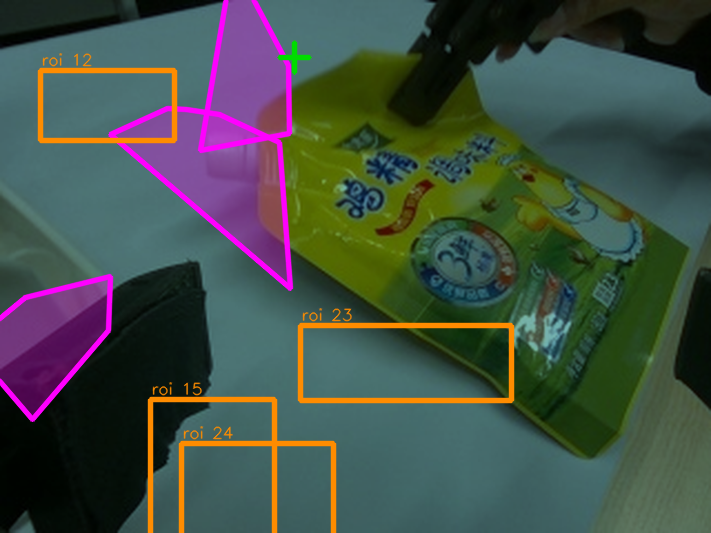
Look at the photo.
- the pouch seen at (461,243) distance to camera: 19.3 cm
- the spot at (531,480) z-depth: 15.3 cm
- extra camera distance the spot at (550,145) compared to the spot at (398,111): 7.6 cm
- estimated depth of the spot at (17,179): 27.2 cm
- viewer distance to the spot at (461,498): 14.9 cm
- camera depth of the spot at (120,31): 44.4 cm
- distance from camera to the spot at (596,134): 32.8 cm
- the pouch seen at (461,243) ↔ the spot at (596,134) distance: 20.5 cm
